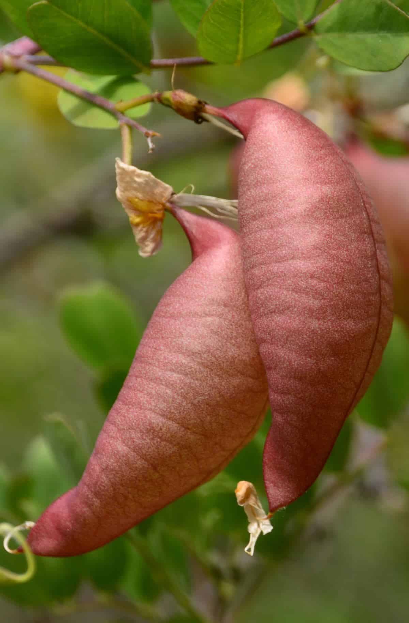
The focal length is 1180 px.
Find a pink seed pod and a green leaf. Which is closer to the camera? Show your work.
Pink seed pod: at (307, 285), depth: about 16.0 cm
Green leaf: at (107, 91), depth: about 20.1 cm
Comparison: 16.0 < 20.1
Closer: pink seed pod
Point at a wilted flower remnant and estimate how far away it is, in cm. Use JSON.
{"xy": [142, 204], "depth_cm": 18.2}
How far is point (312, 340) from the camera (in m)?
0.16
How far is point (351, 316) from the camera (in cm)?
16.1
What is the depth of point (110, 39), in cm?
19.3
